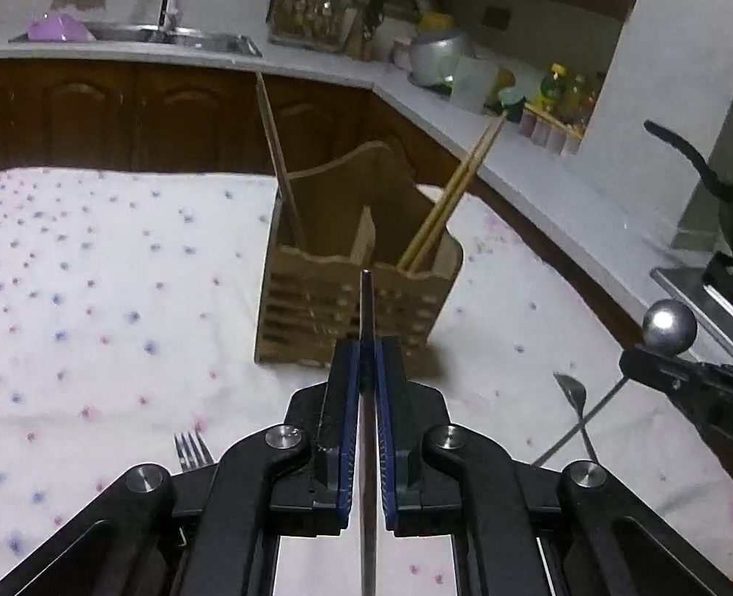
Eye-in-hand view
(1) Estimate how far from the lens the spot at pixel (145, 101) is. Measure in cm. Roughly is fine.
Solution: around 107 centimeters
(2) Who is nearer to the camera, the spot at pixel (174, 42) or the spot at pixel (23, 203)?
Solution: the spot at pixel (23, 203)
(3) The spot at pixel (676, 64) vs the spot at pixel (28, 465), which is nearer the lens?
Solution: the spot at pixel (28, 465)
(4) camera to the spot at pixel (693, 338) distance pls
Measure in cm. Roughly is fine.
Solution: around 21 centimeters
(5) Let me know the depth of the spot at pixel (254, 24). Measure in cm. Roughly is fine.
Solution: around 147 centimeters
